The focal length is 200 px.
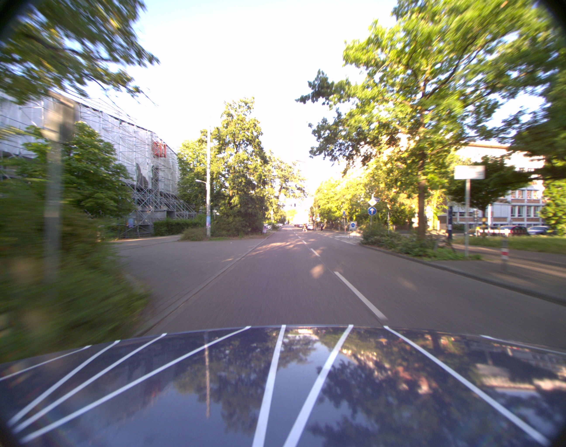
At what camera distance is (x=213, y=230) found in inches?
748

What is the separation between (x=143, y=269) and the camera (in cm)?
709

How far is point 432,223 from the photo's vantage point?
32.3 m

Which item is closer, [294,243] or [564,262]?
[564,262]

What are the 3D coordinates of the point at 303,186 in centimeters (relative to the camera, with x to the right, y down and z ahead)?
(513, -1014, 5196)

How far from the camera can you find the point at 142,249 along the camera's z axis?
470 inches

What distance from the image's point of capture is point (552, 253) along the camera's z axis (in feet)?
28.8

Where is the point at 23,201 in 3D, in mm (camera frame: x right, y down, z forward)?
(-5522, -519, 4216)

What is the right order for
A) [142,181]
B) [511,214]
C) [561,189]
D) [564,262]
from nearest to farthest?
[564,262]
[561,189]
[142,181]
[511,214]

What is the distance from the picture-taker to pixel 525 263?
7.26 m

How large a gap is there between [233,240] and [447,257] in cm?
1494

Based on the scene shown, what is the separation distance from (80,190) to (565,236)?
37.1 meters

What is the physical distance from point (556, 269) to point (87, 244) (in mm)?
13821

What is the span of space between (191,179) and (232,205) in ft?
66.9

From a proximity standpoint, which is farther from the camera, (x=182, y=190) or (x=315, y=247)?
(x=182, y=190)

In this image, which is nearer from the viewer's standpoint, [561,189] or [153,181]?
[561,189]

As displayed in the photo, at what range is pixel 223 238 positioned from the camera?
1792 cm

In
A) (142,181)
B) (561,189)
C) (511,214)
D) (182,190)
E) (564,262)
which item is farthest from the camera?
(511,214)

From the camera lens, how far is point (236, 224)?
64.0 ft

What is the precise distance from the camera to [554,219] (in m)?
15.2

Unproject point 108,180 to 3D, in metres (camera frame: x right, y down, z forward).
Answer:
(-13.21, -3.43, 14.97)

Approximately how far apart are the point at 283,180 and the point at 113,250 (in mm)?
43195

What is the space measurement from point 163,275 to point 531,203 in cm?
6733
